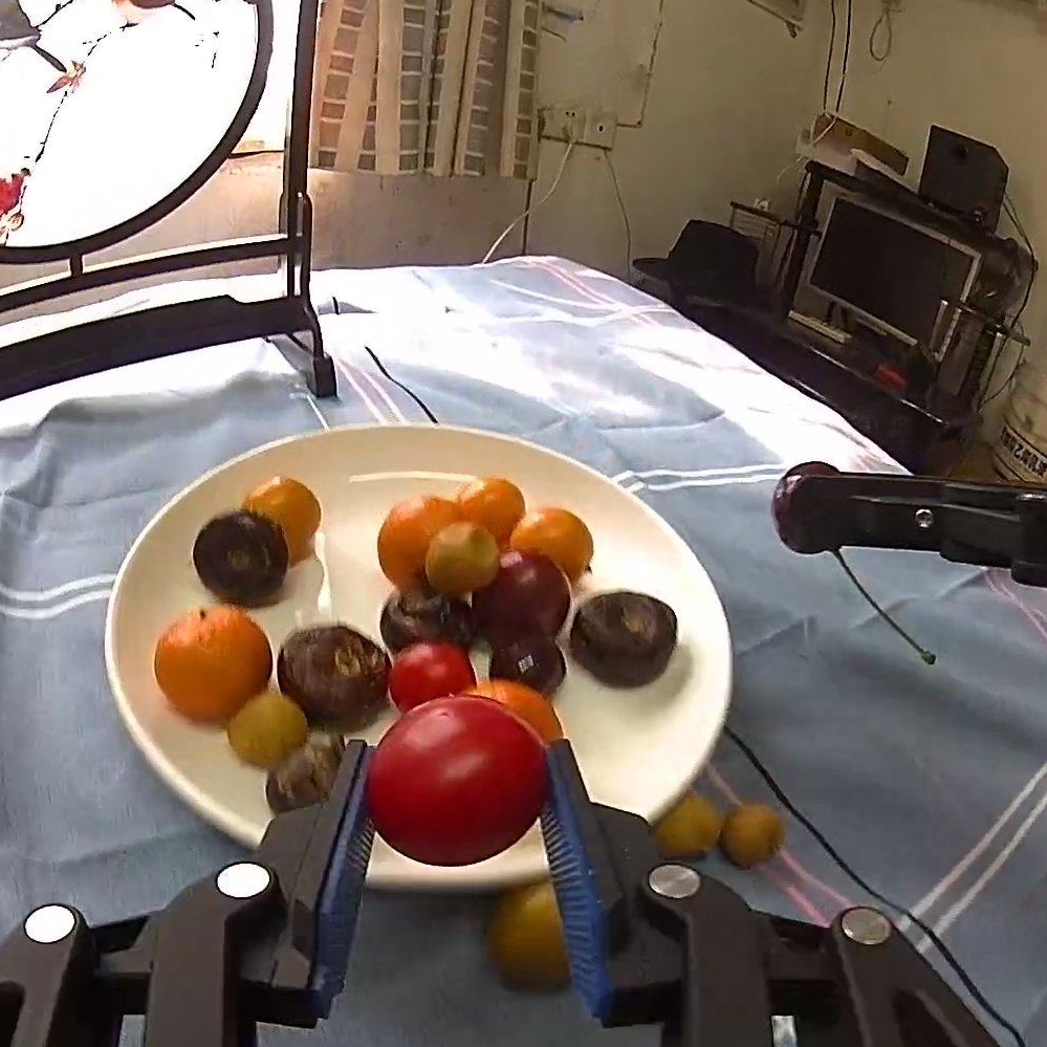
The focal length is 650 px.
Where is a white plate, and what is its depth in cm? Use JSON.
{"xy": [684, 585], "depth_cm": 28.2}
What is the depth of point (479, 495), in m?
0.300
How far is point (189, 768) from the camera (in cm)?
19.0
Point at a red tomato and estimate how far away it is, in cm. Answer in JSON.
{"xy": [459, 781], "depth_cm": 10.6}
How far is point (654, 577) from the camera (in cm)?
29.6
